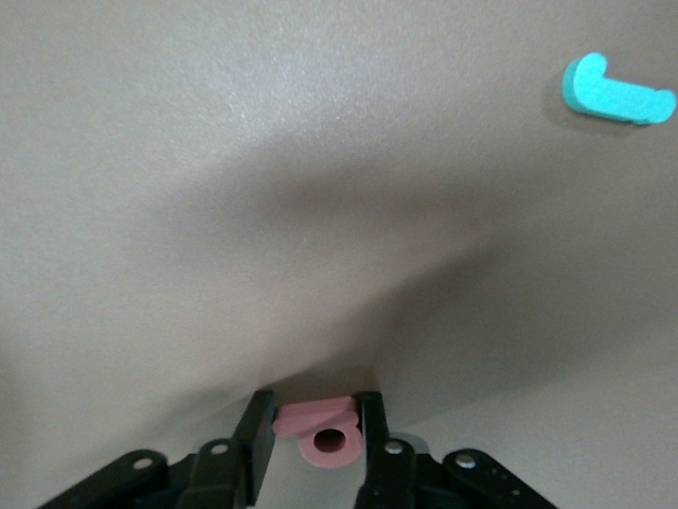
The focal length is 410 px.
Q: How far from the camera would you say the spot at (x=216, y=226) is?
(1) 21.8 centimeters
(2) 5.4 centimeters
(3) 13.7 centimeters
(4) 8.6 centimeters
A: (3)
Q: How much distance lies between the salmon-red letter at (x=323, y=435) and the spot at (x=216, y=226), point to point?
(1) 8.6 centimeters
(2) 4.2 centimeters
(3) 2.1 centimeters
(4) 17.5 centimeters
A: (1)
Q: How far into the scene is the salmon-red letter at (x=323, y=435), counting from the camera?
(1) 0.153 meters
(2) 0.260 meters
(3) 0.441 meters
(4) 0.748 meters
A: (1)
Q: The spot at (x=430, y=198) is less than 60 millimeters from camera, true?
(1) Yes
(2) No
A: (2)
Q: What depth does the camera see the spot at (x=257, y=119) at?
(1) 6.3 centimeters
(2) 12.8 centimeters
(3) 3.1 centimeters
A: (2)
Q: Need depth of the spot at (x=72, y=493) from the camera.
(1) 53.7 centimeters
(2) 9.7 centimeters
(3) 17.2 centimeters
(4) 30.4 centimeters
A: (2)
